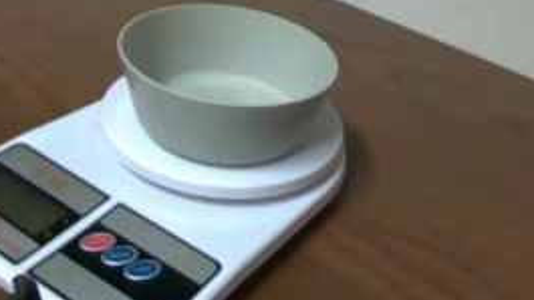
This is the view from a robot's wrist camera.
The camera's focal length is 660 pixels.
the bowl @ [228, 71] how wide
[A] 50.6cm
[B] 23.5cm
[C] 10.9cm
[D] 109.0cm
[C] 10.9cm
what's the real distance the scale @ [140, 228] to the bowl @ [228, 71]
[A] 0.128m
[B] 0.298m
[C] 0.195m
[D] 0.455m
[A] 0.128m
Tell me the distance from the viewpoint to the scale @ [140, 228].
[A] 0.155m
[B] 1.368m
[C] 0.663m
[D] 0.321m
[D] 0.321m
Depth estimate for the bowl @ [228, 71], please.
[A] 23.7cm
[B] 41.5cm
[B] 41.5cm
